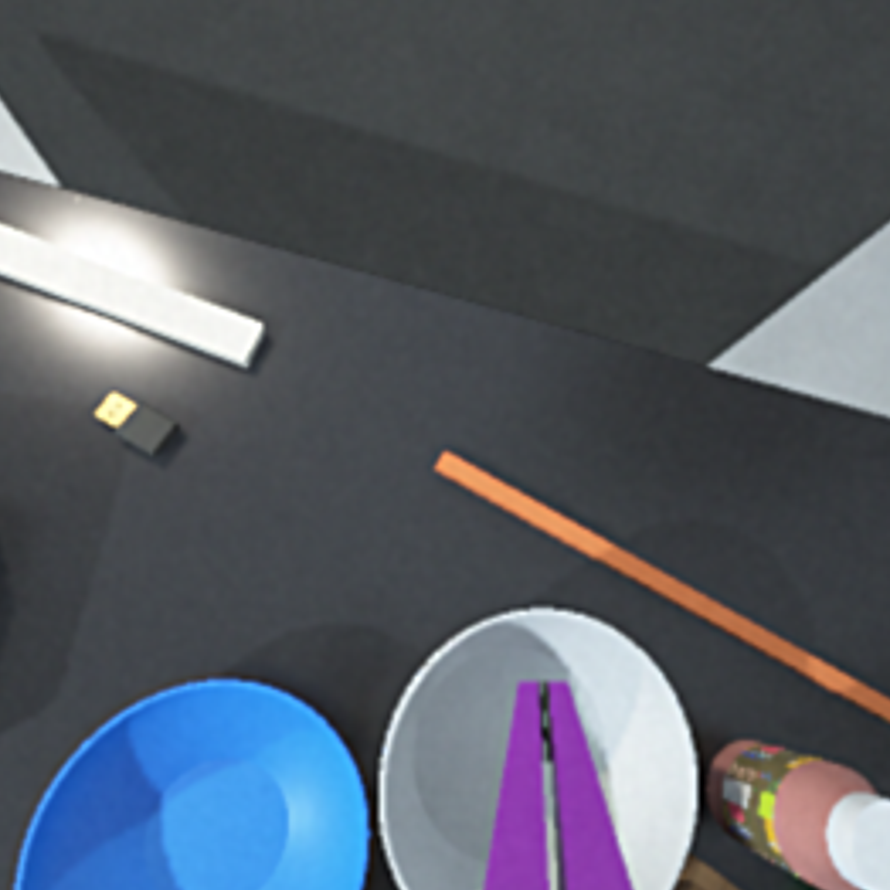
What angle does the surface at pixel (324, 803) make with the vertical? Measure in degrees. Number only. 53
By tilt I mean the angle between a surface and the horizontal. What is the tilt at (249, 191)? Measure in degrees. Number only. 90
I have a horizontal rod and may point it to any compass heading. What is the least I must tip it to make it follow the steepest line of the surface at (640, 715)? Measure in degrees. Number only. 77
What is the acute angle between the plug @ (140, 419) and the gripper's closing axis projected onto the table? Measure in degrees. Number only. 28
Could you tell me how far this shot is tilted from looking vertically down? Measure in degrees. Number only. 16
